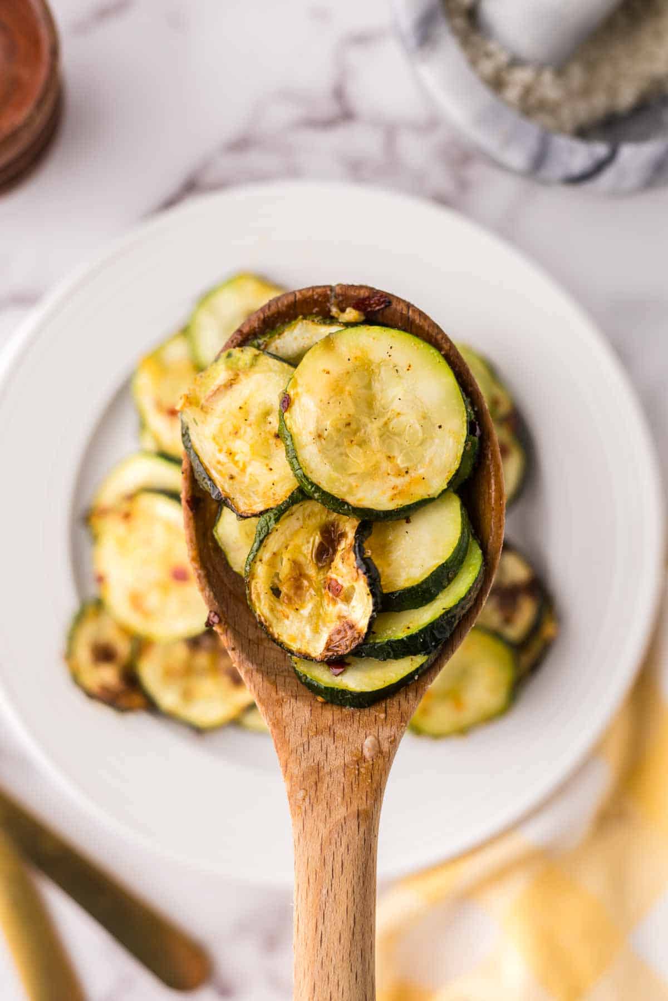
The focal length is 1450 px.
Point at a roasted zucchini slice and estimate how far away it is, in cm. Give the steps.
Location: (373, 422)
Edge pixels: (348, 328), (399, 516)
Span in the image = sqrt((399 - 348)^2 + (516 - 328)^2) = 195 px
Real span: about 4.4 cm
Distance from the camera = focal length * real span / span in the image = 1450 * 4.4 / 195 = 32.7 cm
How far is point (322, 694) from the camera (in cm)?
34.0
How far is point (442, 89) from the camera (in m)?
0.409
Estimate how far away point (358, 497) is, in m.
0.320
